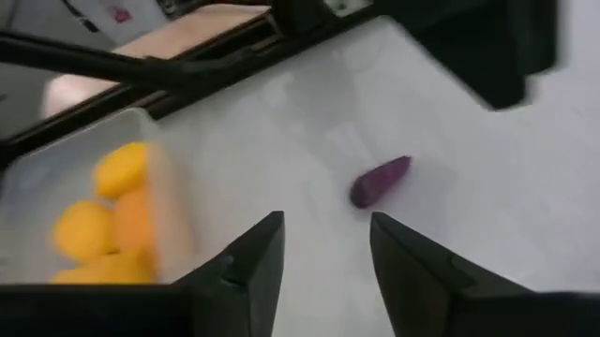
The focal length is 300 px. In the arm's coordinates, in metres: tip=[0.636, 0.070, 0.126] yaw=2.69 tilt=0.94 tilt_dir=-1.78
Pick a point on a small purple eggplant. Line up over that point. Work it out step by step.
Small purple eggplant: pixel (371, 185)
Spot straight below the gripper: (368, 281)
Error right in the image ≈ 0.011 m
Error up in the image ≈ 0.063 m
Image right, in the arm's axes = (cos(yaw), sin(yaw)) = (cos(2.69), sin(2.69)) = (-0.900, 0.436)
Image up, in the arm's axes = (-sin(yaw), cos(yaw)) = (-0.436, -0.900)
Move = error right × image right + error up × image up = 0.011 × (-0.900, 0.436) + 0.063 × (-0.436, -0.900) = (-0.037, -0.052) m
Goal = tip + move = (0.636, 0.070) + (-0.037, -0.052) = (0.599, 0.018) m
Distance to move = √((-0.037)² + (-0.052)²) = 0.064 m
Lined up before moving (within 0.02 m)? 0.064 ≥ 0.02, so no
